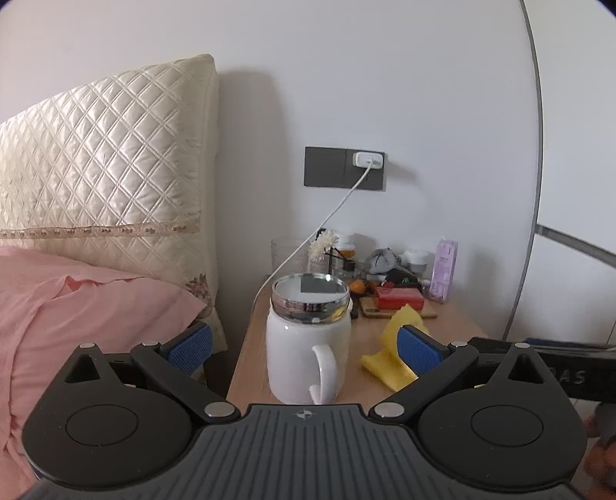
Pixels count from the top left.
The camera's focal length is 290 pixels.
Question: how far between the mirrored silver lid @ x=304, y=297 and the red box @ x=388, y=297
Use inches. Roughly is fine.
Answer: 11 inches

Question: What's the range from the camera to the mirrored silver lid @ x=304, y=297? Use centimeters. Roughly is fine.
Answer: 26 centimeters

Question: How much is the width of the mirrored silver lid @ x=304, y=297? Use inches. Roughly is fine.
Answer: 3 inches

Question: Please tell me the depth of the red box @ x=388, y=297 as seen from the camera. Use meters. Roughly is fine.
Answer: 0.48 meters

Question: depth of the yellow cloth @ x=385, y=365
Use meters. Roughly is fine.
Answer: 0.33 meters

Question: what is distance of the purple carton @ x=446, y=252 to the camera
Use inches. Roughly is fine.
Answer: 20 inches

